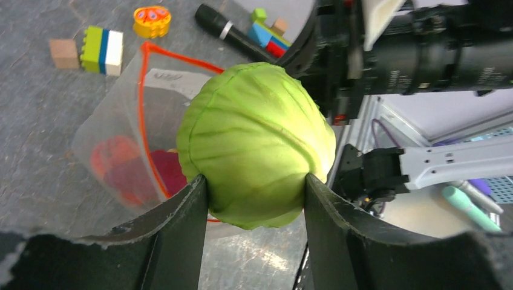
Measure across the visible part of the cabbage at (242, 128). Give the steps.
Physical size ≈ 9.0 cm
Edge pixels: (208, 79), (300, 212)
Size in the image = sqrt((300 - 208)^2 + (212 - 79)^2) = 162 px
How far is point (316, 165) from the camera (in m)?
0.138
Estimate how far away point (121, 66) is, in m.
0.437
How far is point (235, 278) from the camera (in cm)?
40.5
